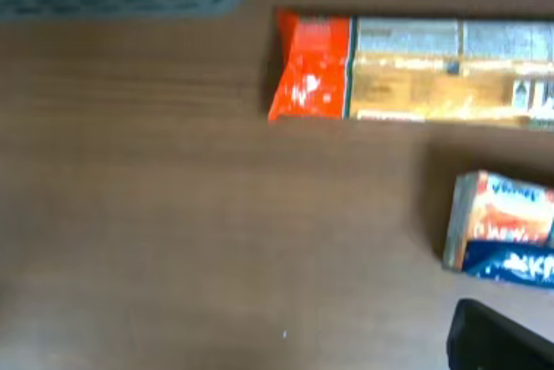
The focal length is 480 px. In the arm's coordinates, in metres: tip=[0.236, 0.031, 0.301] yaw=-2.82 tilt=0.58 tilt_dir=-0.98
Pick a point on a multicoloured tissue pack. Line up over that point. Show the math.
Multicoloured tissue pack: pixel (547, 239)
Where the gripper would land: (281, 236)
Error right in the picture ≈ 0.177 m
Error up in the picture ≈ 0.003 m
Picture right, in the arm's axes = (cos(yaw), sin(yaw)) = (cos(-2.82), sin(-2.82)) = (-0.949, -0.316)
Picture up, in the arm's axes = (-sin(yaw), cos(yaw)) = (0.316, -0.949)
Move = error right × picture right + error up × picture up = 0.177 × (-0.949, -0.316) + 0.003 × (0.316, -0.949) = (-0.167, -0.059) m
New position = tip + move = (0.236, 0.031) + (-0.167, -0.059) = (0.069, -0.028) m
Distance to move = √((-0.167)² + (-0.059)²) = 0.177 m
Lined up to begin with (within 0.02 m)? 0.177 ≥ 0.02, so no
